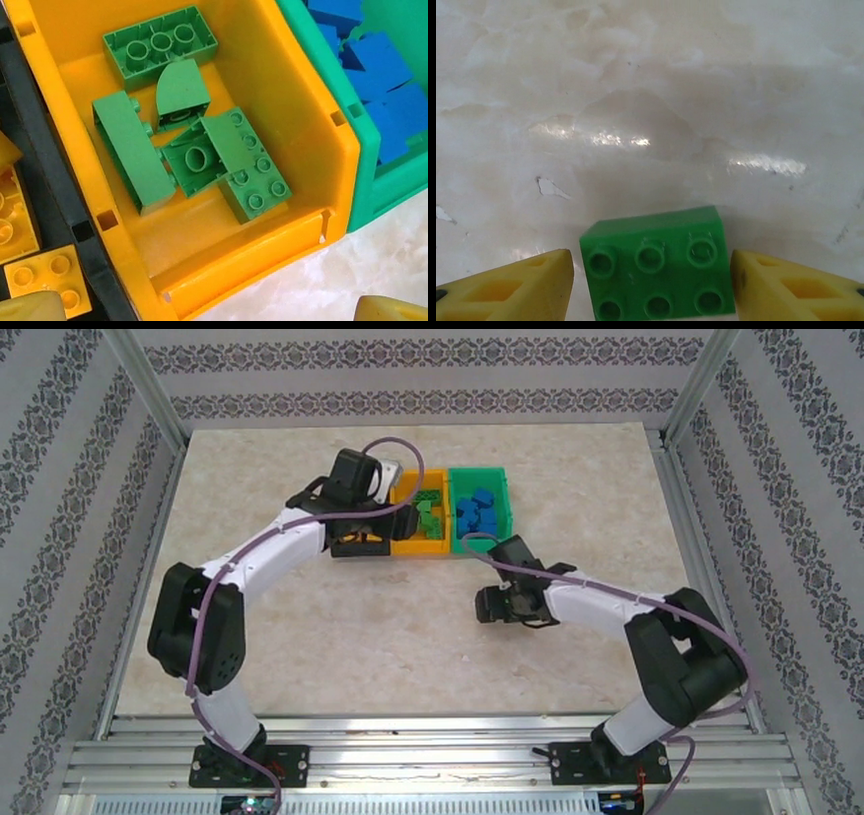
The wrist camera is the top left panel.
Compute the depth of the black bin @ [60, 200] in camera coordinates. ~5.8 inches
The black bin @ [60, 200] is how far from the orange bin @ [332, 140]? ~4.8 inches
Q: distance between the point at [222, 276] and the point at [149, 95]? ~4.8 inches
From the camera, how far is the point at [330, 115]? ~7.3 inches
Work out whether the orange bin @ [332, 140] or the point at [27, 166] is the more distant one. The point at [27, 166]
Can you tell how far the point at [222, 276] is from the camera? ~7.4 inches
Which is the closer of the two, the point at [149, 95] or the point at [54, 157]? The point at [54, 157]
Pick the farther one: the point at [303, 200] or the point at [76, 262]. The point at [303, 200]
